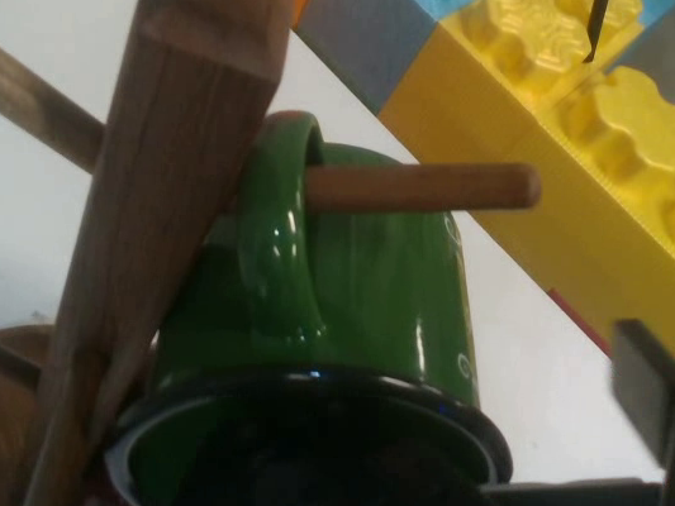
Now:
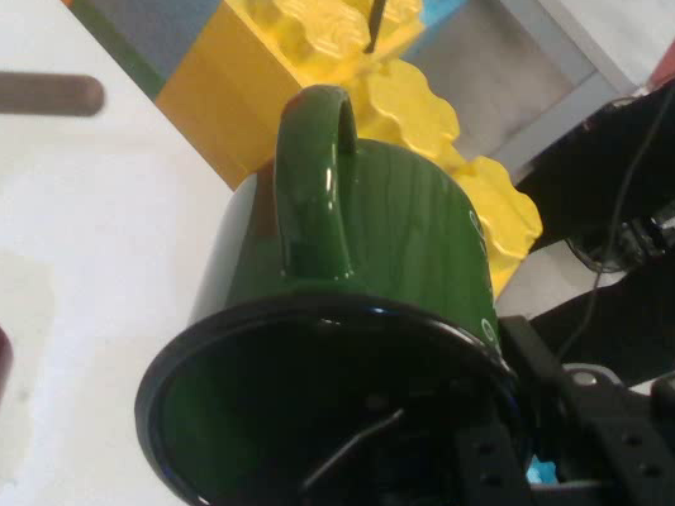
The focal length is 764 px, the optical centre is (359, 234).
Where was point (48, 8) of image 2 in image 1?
[296, 52]
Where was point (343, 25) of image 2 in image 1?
[562, 36]
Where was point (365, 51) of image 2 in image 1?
[585, 61]
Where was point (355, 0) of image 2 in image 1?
[571, 8]
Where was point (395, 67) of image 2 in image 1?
[622, 76]
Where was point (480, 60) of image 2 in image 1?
out of view
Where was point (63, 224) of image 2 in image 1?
hidden
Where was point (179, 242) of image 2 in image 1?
hidden
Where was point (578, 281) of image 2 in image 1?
out of view
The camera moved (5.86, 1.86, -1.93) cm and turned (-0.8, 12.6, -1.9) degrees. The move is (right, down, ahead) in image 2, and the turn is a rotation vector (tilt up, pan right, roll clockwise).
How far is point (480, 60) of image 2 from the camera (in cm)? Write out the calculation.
Match in image 1: out of view, so can't triangulate
Estimated depth ≈ 219.5 cm
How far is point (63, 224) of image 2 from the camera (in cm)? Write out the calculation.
Match in image 1: hidden, so can't triangulate
Estimated depth ≈ 47.3 cm
